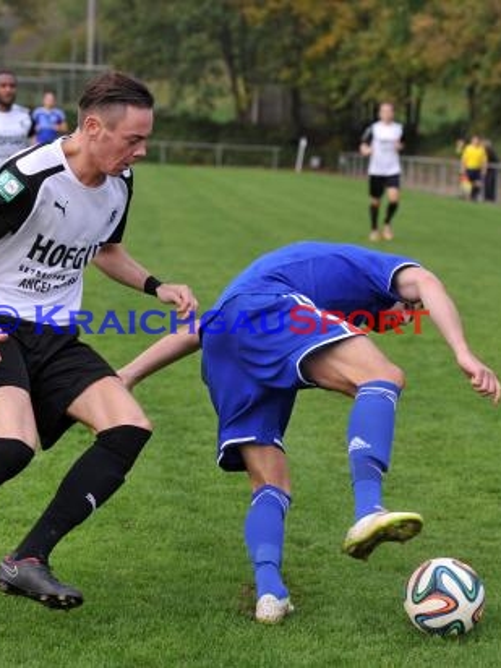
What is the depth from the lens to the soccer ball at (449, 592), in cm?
438.7
